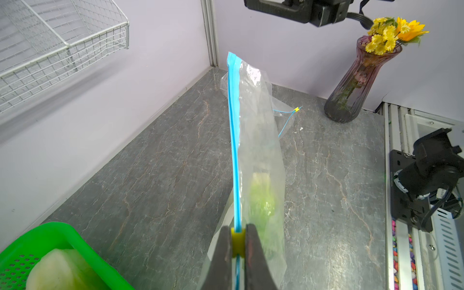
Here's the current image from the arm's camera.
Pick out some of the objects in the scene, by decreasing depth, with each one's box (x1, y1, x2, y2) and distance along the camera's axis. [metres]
- purple glass vase: [324, 36, 402, 123]; 0.508 m
- yellow flower: [375, 45, 386, 55]; 0.369 m
- yellow flower: [366, 42, 377, 53]; 0.367 m
- yellow flower: [371, 34, 383, 44]; 0.364 m
- yellow flower: [385, 40, 396, 51]; 0.355 m
- yellow flower: [383, 25, 396, 41]; 0.352 m
- yellow flower: [397, 17, 429, 42]; 0.350 m
- cabbage: [26, 249, 110, 290]; 0.260 m

